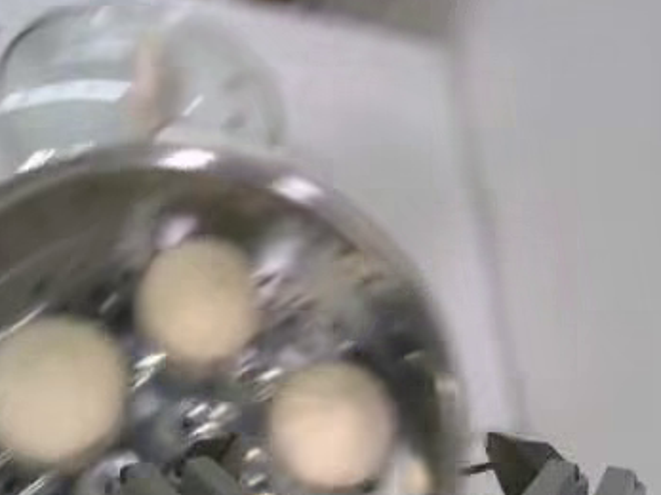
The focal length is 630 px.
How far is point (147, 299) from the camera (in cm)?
37.5
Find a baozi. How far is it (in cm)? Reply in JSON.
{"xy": [54, 391], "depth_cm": 31.0}
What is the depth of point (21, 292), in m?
0.377
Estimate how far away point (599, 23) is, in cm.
55.8
